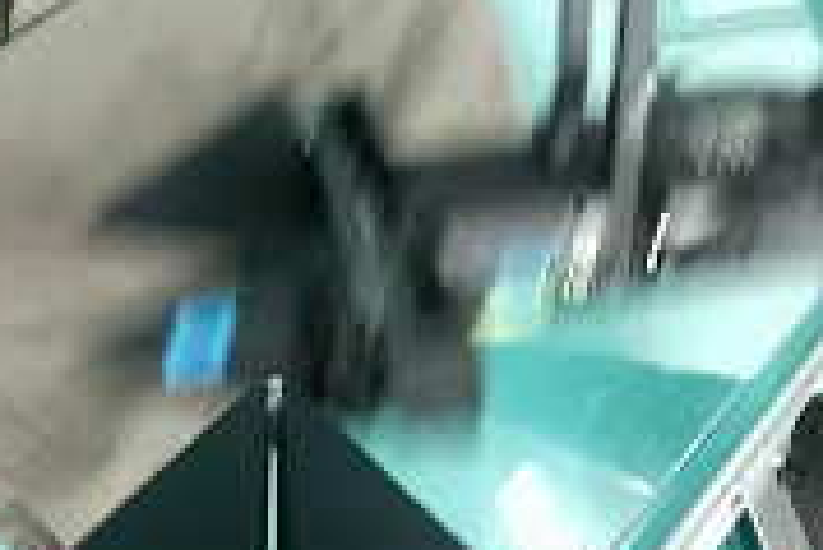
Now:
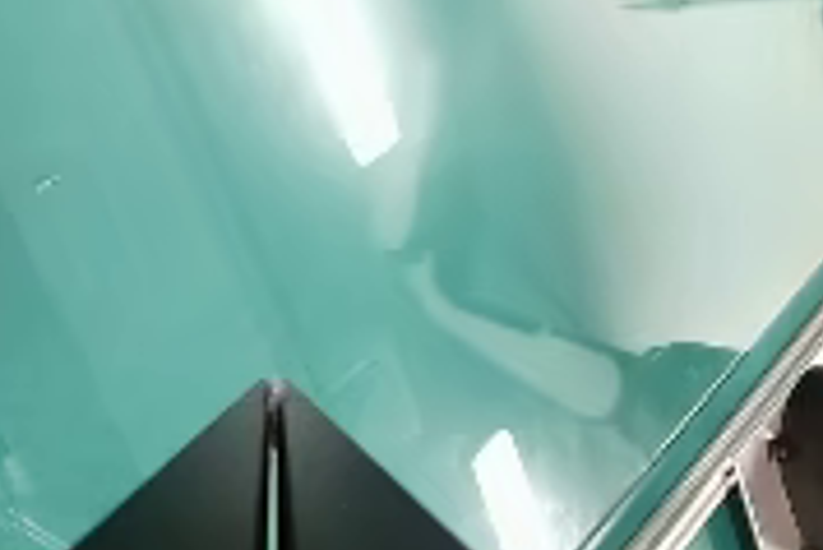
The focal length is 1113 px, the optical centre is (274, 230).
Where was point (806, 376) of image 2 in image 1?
[811, 404]
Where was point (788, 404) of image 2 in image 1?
[793, 431]
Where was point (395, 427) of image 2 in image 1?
[400, 462]
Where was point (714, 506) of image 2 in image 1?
[724, 533]
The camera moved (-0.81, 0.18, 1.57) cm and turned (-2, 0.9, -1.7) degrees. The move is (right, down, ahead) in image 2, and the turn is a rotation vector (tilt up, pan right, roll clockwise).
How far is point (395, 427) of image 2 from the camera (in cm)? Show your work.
In image 1: (400, 462)
Lens distortion: small
Without the rotation = (400, 462) rotated by (2, -0.9, 1.7) degrees = (375, 425)
Parallax in x = 375 - 395 = -20 px
Pixels from centre = 375 - 274 = 101 px
Depth = (focal length × move right - pixels from centre × move ahead) / parallax = (1113 × (-0.81) - 101 × 1.57) / (-20) = (-901.53 - 158.57) / (-20) = -1060.1 / (-20) = 53.0 cm
